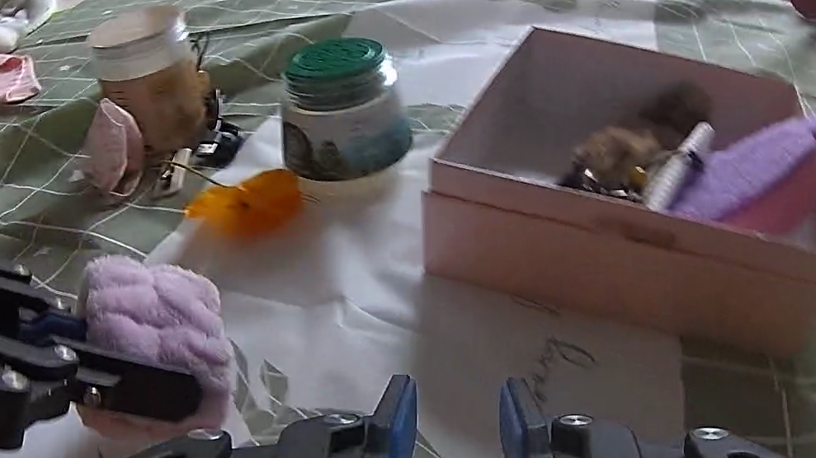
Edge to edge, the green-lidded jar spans 74 mm.
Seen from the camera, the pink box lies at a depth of 286 mm.
